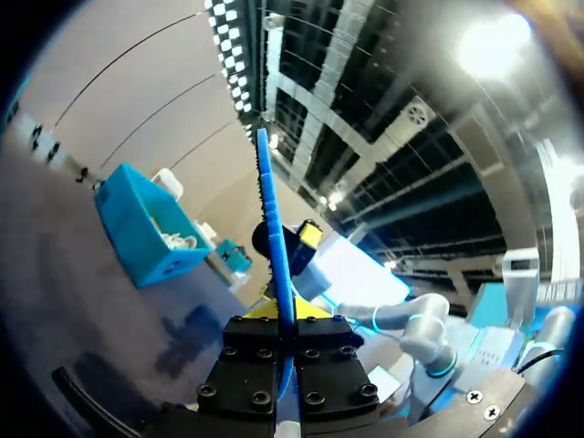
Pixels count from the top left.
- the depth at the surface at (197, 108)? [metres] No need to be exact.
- 1.7 m
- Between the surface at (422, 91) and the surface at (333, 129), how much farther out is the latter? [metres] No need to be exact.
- 2.5 m
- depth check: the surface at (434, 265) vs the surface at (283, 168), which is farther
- the surface at (283, 168)
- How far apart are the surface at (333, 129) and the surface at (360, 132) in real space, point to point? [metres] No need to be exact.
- 0.8 m
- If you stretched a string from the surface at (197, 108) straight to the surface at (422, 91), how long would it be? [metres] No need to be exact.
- 3.9 m
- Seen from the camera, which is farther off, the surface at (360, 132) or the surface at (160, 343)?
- the surface at (360, 132)
